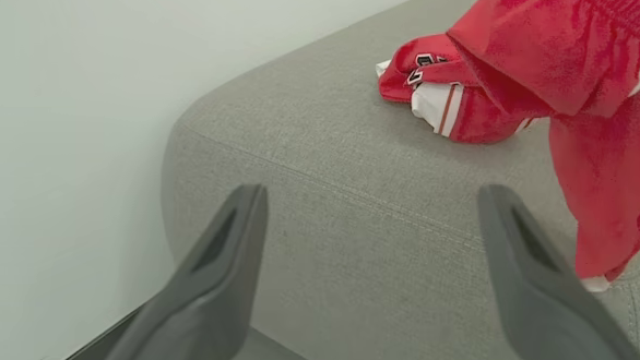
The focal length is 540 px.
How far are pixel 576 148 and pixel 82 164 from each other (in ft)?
1.65

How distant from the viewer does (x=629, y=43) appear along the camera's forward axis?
0.23 m

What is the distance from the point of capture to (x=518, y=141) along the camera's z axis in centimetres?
43.9

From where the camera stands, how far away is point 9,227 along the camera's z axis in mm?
569

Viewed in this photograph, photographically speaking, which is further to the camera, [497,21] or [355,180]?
[355,180]

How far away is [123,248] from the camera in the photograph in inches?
27.16

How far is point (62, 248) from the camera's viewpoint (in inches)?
24.59

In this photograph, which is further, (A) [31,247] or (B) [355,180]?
(A) [31,247]

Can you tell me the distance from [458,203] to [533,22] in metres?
0.19

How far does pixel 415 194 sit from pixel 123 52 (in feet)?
1.17

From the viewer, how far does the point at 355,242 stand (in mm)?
448

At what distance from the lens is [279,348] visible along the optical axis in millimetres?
718

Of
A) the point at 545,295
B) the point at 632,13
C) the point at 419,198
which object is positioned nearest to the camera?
the point at 545,295

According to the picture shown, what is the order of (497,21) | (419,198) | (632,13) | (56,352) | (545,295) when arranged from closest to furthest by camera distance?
(545,295) < (632,13) < (497,21) < (419,198) < (56,352)

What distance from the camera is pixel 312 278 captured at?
48.8 cm

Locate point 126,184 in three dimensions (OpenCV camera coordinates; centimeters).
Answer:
(-22.4, 0.5, 65.5)

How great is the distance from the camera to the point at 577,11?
23.4cm

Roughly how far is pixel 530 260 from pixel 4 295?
0.63m

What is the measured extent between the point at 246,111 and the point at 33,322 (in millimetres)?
337

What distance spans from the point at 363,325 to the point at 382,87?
21.7 centimetres

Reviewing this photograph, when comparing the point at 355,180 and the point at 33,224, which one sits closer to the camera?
the point at 355,180

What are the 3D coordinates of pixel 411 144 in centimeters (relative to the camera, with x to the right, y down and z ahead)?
(8.0, -3.1, 46.0)

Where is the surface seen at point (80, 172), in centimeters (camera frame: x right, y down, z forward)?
(-25.5, -0.9, 60.3)
